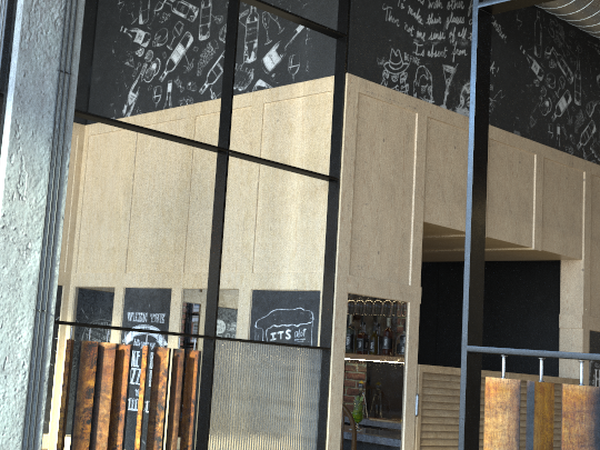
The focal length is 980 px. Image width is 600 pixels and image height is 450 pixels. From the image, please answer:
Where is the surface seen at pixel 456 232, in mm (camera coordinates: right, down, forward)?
(694, 32, 4679)

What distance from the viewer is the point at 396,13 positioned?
4.33 meters

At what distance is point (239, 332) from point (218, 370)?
2.44 feet

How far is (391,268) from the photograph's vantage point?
13.8ft

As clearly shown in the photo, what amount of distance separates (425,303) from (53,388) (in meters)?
2.95

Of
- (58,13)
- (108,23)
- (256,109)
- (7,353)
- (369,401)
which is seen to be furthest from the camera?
(108,23)

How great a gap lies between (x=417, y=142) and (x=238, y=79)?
33.0 inches

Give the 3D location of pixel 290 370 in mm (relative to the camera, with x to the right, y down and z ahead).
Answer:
(-38, 546, 3763)

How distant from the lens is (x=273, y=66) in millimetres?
4345

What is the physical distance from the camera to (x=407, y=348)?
4.25 m

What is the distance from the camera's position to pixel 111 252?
4892 millimetres

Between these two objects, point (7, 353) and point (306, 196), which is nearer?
point (7, 353)

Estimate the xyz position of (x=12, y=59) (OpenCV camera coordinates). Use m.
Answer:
(-0.85, -0.50, 2.82)

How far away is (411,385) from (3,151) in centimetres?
216

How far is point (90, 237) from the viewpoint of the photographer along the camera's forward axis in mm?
5029

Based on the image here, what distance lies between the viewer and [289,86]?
4.23 metres

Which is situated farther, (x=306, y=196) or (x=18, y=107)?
(x=306, y=196)

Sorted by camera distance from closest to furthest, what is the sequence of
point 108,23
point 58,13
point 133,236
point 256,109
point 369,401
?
point 58,13, point 369,401, point 256,109, point 133,236, point 108,23

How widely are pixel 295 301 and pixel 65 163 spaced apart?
1.41m

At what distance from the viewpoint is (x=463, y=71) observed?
470 cm

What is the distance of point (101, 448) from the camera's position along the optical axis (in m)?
3.05

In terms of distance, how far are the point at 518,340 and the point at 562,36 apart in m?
2.16

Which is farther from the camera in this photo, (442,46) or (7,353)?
(442,46)
